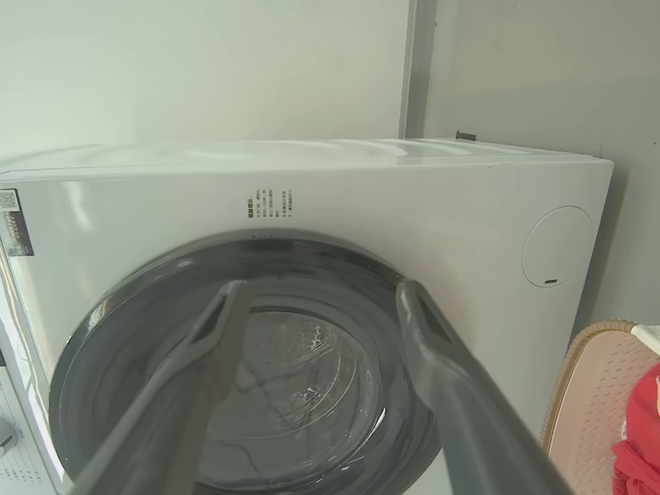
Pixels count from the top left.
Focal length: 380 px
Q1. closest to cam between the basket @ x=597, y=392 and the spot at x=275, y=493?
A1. the basket @ x=597, y=392

